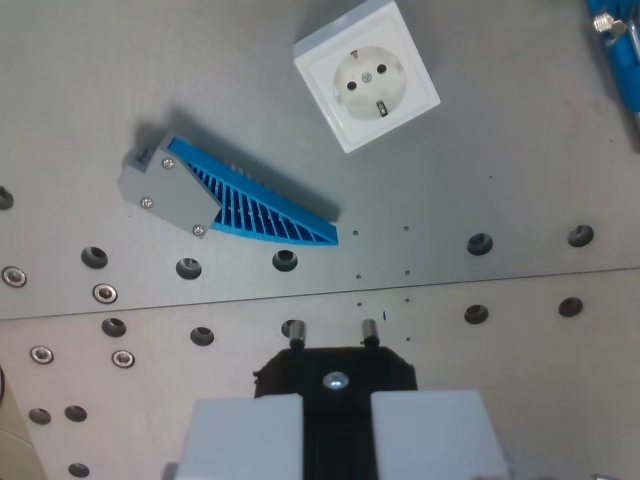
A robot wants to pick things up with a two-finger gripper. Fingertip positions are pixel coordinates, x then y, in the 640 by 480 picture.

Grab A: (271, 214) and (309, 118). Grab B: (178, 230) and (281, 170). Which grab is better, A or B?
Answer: B

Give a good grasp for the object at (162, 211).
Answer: [[210, 237], [254, 163]]

